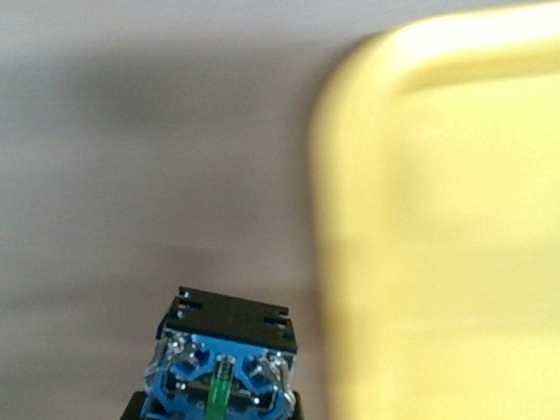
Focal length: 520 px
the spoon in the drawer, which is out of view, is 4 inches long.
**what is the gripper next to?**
a yellow tray

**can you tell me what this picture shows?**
it's a blurry view of a yellow tray with rounded corners on a grayish surface, with a blue, black and green gripper at the bottom edge.

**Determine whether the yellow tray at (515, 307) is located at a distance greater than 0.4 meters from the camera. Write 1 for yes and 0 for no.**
0

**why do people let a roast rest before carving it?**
resting lets the juices settle back into the meat so it stays moist when it's cut.

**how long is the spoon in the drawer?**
the spoon in the drawer is 4 inches long.

